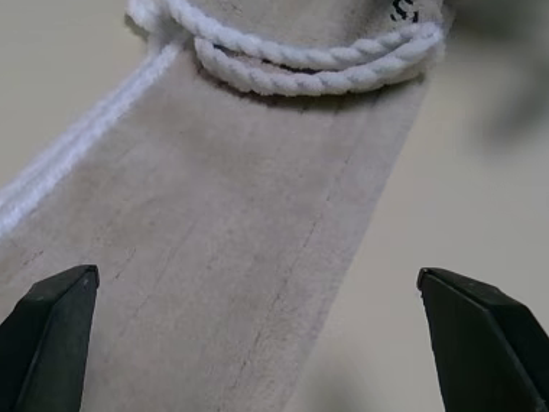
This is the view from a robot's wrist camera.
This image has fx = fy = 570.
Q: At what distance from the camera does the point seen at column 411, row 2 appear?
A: about 27.6 centimeters
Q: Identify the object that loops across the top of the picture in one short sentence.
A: It is a white twisted rope or cord.
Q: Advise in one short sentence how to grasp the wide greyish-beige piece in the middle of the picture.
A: Pinch it gently by its free edge, keeping the jaws clear of the cord.
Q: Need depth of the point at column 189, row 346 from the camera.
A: about 17.5 centimeters
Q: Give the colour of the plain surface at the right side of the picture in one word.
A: Cream
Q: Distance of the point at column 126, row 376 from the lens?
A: about 16.6 centimeters
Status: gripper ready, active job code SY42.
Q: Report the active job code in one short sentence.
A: The active job code is SY42.
